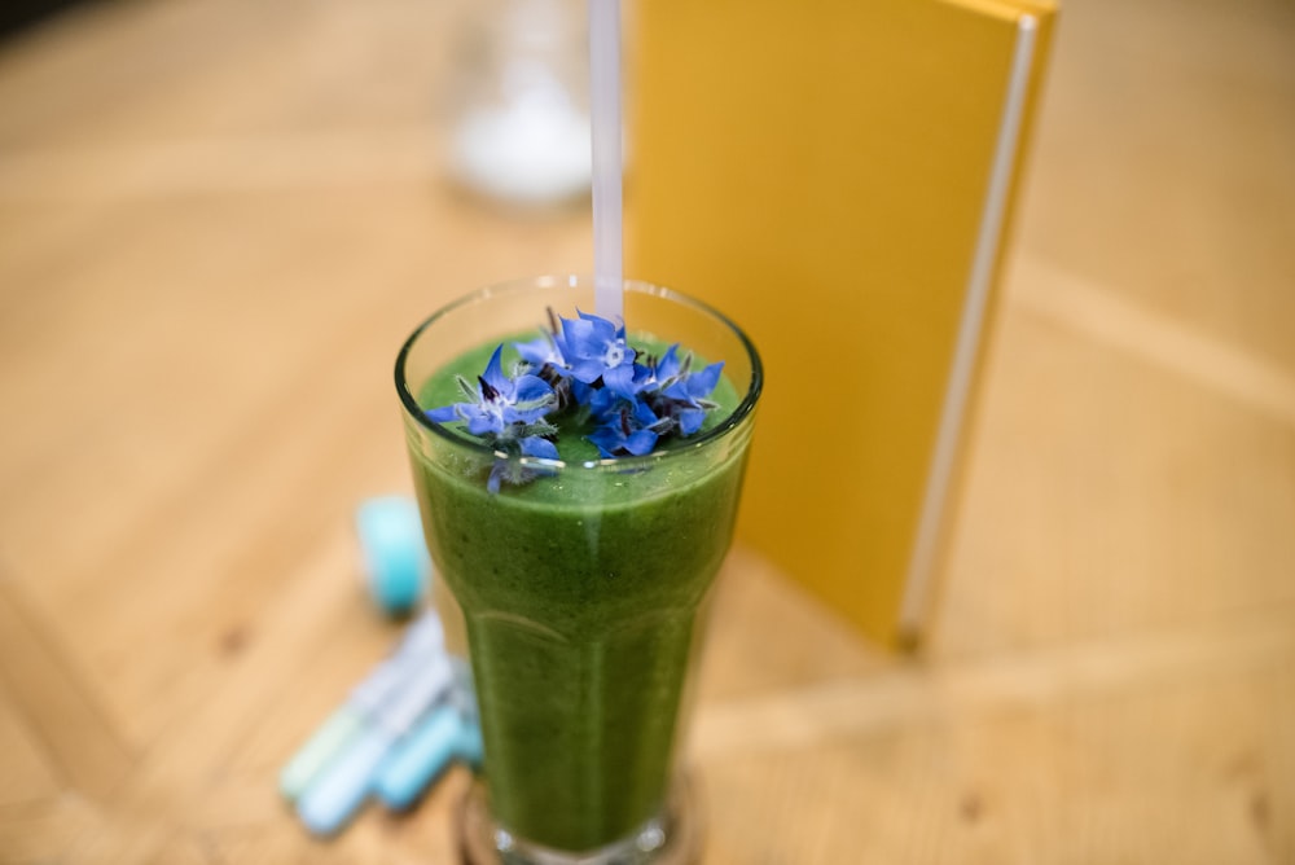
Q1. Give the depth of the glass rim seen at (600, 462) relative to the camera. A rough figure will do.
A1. 37 cm.

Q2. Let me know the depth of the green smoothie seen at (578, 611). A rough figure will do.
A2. 40 cm.

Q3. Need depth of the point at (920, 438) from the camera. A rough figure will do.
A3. 49 cm.

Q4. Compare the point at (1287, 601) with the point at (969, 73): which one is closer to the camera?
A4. The point at (969, 73).

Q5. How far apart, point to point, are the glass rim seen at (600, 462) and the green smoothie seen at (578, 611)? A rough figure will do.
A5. 4 cm.

